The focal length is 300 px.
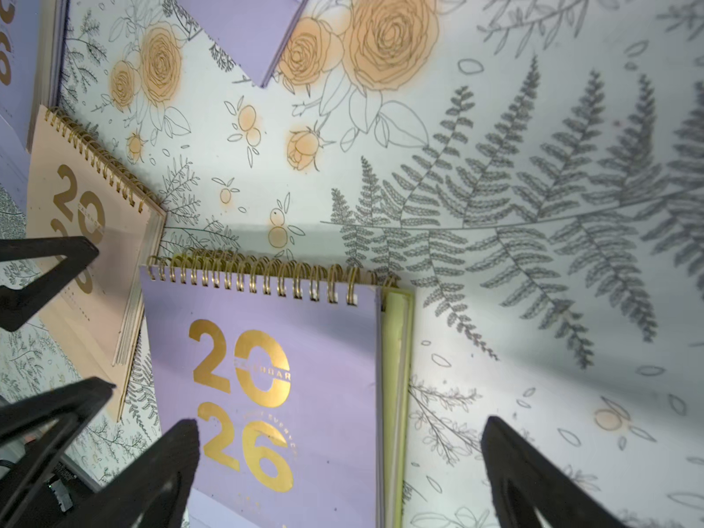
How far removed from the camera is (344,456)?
0.412 ft

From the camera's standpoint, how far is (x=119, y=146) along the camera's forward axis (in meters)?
0.206

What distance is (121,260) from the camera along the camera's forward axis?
7.96 inches

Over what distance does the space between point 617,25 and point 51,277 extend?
0.950ft

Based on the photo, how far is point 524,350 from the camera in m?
0.119

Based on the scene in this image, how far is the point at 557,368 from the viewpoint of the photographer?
0.116 meters

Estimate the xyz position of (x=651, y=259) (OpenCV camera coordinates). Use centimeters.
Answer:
(9.6, -0.1, 10.1)

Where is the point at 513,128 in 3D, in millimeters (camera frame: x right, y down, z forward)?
(57, -45, 110)

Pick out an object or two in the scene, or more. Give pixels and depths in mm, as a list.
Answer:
- yellow-green calendar (396,366): 123 mm

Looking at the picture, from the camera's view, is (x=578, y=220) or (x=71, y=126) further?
(x=71, y=126)

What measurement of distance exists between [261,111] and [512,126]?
116mm

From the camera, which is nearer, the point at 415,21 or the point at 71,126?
the point at 415,21

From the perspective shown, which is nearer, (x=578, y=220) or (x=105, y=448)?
(x=578, y=220)

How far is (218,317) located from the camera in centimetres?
13.9

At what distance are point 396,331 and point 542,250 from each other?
0.198 ft

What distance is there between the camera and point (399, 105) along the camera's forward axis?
12.4 centimetres

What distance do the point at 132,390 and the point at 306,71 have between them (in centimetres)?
27.9

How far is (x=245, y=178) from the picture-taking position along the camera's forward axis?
6.38 inches
